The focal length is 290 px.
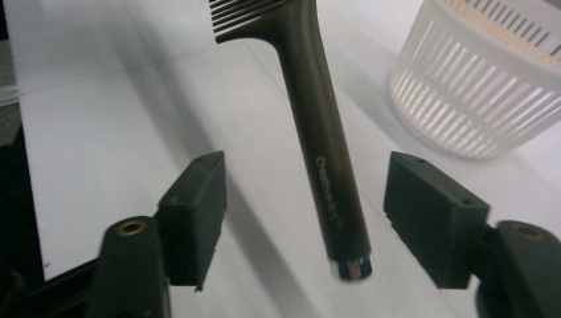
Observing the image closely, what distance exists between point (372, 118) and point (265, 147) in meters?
0.10

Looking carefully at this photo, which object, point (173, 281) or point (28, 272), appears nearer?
point (173, 281)

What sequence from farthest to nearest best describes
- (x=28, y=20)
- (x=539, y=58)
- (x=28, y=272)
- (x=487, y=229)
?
1. (x=28, y=20)
2. (x=539, y=58)
3. (x=28, y=272)
4. (x=487, y=229)

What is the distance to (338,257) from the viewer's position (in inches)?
4.45

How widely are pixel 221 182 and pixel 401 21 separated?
370 mm

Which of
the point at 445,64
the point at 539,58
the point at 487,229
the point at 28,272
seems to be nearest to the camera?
the point at 487,229

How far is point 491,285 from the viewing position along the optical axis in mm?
63

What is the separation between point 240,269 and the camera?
17.6cm

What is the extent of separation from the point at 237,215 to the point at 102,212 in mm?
87

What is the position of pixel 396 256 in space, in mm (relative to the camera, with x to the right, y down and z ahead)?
(78, 66, 192)

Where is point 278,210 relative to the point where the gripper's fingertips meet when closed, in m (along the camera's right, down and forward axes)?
(-0.010, 0.029, 0.089)

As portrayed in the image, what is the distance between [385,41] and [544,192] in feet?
0.70

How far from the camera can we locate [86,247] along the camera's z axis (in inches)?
6.78

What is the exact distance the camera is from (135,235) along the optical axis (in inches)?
2.52

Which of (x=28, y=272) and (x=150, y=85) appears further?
(x=150, y=85)

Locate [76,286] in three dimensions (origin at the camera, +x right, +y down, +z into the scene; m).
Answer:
(-0.045, 0.028, 0.063)

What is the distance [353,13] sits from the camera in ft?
1.19

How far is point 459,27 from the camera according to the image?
0.19m

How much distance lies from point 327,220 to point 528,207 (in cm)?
21.4

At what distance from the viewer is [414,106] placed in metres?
0.25

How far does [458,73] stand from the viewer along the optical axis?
201 millimetres

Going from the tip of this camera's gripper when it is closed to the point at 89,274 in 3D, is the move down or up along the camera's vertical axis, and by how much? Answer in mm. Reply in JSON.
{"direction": "down", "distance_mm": 19}

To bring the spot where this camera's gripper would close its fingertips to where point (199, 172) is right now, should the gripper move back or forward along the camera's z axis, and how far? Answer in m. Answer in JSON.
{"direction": "back", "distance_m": 0.028}

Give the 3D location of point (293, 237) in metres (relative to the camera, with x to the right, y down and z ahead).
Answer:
(0.009, 0.053, 0.191)

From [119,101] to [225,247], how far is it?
15.4 cm

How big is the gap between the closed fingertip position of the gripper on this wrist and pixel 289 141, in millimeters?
125

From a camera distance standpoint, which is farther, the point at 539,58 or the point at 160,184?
the point at 539,58
